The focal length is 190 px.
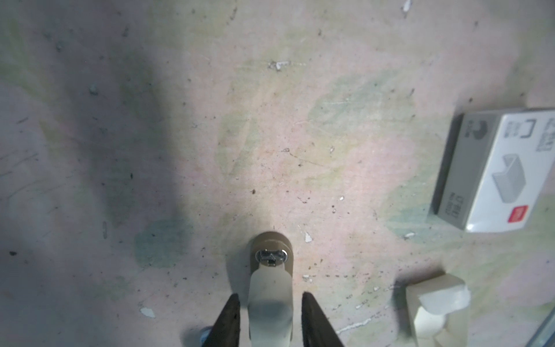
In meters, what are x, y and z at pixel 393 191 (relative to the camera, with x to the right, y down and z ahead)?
(0.071, 0.002, 0.111)

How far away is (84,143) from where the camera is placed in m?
0.105

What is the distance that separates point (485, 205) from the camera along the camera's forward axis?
0.313 feet

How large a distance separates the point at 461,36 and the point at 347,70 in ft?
0.159

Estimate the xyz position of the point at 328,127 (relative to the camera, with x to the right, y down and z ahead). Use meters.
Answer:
(0.030, -0.029, 0.099)

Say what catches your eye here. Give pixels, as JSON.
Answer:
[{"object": "beige stapler", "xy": [271, 279]}]

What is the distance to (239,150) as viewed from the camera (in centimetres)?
10.5

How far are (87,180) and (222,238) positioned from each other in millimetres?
84

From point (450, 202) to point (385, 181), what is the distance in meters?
0.036

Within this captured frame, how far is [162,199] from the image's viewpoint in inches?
4.57

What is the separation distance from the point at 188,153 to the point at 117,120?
37 mm

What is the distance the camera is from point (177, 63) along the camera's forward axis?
90 mm

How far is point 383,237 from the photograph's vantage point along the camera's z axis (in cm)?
12.3

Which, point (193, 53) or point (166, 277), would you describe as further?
point (166, 277)

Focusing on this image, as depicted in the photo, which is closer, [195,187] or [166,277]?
[195,187]

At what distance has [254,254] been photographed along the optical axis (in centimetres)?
11.7

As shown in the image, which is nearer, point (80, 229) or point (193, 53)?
point (193, 53)

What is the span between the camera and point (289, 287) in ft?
0.305
